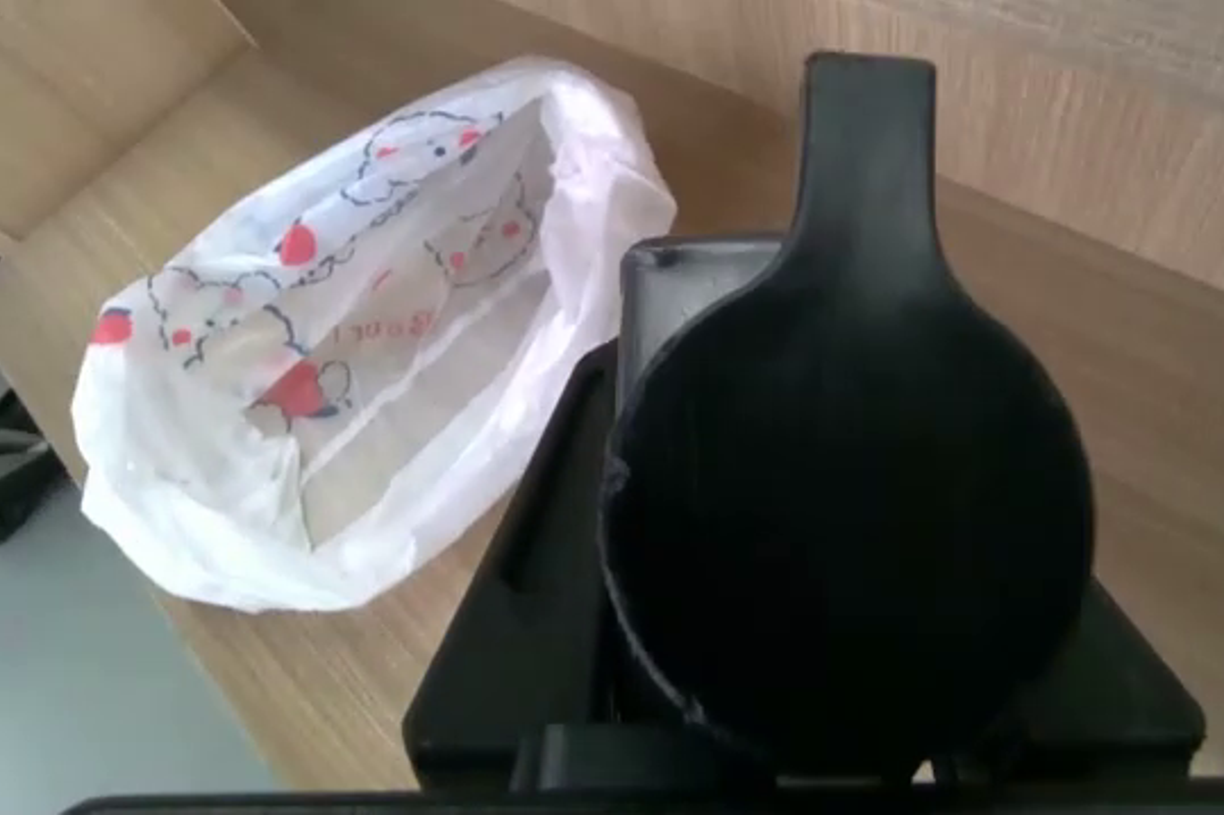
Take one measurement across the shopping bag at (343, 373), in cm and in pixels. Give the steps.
Actual size ≈ 33.9 cm
Opposite edges: (119, 544), (647, 143)
Size in pixels = √((647 − 119)² + (544 − 143)²) = 663 px
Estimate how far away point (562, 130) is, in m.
0.409
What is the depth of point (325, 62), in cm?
64.0
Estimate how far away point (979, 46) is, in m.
0.355
